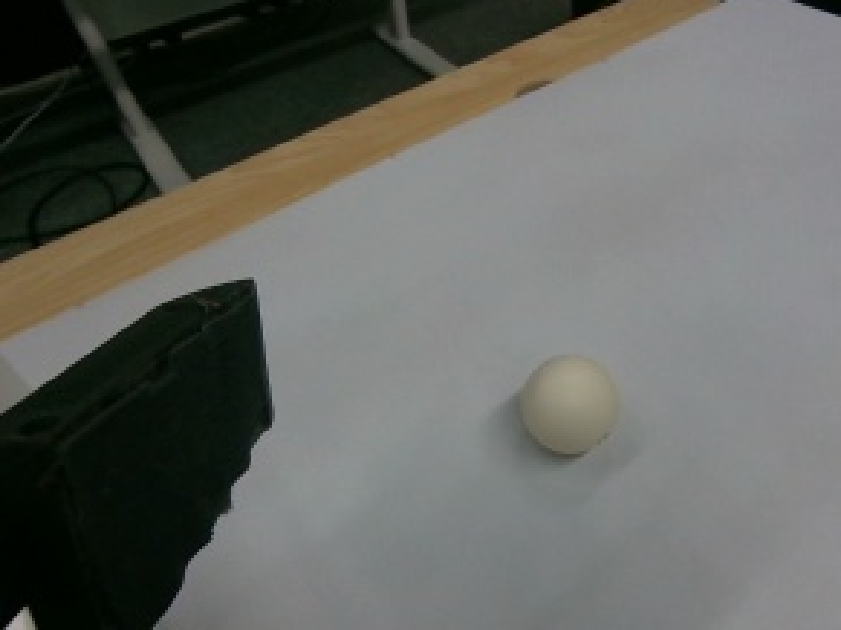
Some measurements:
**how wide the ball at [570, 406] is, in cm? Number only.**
4.1

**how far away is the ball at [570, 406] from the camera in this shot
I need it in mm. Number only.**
245

